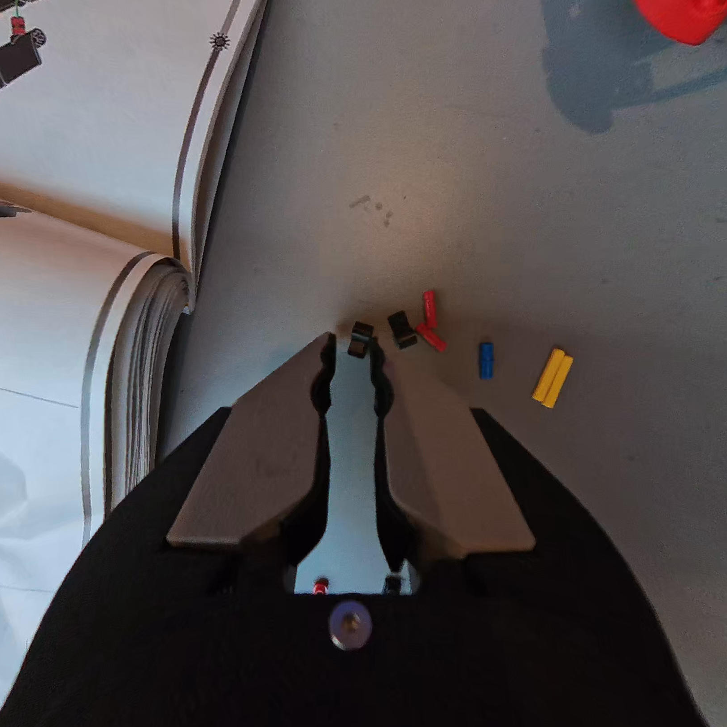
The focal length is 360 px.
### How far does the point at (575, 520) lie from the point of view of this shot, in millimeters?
68 millimeters

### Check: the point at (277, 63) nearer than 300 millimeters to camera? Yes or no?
yes

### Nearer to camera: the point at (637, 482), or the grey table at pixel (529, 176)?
the grey table at pixel (529, 176)

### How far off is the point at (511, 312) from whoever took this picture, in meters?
0.157 meters

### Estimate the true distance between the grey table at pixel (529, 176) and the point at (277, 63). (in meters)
0.106 meters

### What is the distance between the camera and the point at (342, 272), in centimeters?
15.3 centimeters

